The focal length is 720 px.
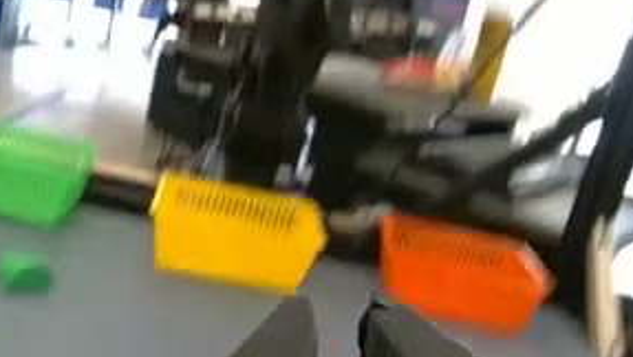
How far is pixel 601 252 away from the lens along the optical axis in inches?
29.21

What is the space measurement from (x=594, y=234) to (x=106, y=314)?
0.50 m

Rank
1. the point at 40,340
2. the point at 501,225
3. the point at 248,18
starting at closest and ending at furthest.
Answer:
1. the point at 40,340
2. the point at 248,18
3. the point at 501,225

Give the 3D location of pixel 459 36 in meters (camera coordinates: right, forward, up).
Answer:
(0.254, 1.317, 0.254)

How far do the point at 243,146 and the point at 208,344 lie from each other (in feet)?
0.91

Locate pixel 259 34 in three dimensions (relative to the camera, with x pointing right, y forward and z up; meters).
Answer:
(-0.048, 0.588, 0.117)

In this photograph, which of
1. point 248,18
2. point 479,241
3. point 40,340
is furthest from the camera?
point 479,241

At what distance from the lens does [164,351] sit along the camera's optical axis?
0.48 meters

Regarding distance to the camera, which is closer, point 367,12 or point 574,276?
point 367,12

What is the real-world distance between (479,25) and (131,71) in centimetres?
393.6

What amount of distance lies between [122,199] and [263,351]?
0.68 metres

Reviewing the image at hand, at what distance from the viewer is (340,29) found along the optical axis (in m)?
0.59

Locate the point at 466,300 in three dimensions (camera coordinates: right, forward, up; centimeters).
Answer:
(13.6, 66.0, -11.3)

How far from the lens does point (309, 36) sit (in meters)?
0.59

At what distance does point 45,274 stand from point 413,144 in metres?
0.62

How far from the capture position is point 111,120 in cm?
416.5

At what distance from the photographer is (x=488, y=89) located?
4.222 feet

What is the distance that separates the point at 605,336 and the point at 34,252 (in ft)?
1.75

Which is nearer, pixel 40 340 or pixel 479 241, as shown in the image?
pixel 40 340

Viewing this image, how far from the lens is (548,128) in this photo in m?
0.74

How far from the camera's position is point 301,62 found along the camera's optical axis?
60.3 centimetres

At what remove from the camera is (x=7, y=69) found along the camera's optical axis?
4.92 m
